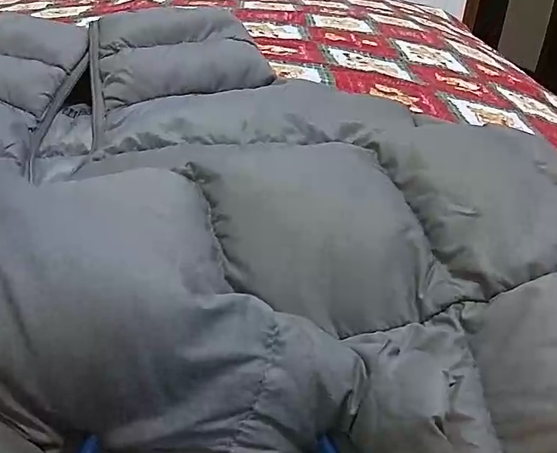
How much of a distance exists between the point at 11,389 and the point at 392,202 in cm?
12.0

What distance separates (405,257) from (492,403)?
0.048 meters

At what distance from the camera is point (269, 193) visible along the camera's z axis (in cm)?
14.2

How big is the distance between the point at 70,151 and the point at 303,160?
0.394 feet

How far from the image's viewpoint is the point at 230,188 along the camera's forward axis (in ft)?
0.469

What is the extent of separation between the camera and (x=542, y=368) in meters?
0.104

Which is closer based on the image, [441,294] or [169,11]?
[441,294]

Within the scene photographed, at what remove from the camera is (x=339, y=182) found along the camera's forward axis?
0.151 meters

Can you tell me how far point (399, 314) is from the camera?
12.5cm

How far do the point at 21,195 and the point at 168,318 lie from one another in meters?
0.061

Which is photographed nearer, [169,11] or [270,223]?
[270,223]

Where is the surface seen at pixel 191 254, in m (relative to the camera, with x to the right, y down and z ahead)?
(-0.021, 0.007, 0.115)

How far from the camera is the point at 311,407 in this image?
0.332 ft

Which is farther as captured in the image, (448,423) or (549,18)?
(549,18)

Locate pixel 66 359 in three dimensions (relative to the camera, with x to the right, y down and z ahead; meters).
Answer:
(-0.045, 0.028, 0.092)

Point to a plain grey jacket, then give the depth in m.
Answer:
[170, 270], 0.109 m

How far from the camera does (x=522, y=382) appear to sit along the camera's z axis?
103mm

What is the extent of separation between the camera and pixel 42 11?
579 millimetres
